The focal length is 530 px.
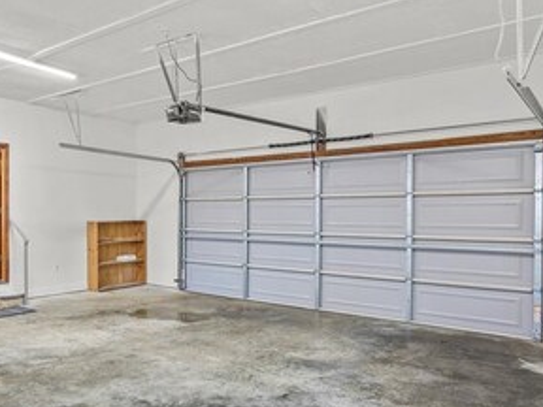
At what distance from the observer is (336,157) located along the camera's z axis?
7.69 m

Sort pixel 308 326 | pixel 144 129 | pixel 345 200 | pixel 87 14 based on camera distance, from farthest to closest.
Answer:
1. pixel 144 129
2. pixel 345 200
3. pixel 308 326
4. pixel 87 14

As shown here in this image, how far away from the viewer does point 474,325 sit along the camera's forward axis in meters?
6.80

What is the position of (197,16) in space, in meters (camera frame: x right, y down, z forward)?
(-0.68, -1.62, 4.66)

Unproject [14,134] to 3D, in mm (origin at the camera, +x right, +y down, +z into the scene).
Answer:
(-3832, -1047, 7352)

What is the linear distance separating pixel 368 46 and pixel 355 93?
1740mm

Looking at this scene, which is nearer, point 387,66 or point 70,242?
point 387,66

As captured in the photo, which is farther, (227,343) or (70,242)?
(70,242)

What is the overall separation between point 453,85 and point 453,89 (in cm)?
4

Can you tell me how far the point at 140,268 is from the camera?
9.36m

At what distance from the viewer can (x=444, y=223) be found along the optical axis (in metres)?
7.03

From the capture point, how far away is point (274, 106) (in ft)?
27.1

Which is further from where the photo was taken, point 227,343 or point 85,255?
point 85,255

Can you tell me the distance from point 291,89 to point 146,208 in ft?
11.5

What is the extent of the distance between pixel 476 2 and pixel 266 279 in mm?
4634

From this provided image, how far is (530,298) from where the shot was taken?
6536 millimetres

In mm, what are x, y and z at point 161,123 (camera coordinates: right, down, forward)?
(-1979, -1410, 9261)

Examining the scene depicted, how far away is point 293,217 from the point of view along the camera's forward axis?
8.03 meters

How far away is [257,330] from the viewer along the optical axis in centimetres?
610

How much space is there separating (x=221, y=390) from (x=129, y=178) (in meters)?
6.28

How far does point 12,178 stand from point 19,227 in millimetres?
749

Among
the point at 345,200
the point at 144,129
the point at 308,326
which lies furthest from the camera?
the point at 144,129

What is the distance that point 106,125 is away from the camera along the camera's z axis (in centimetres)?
894
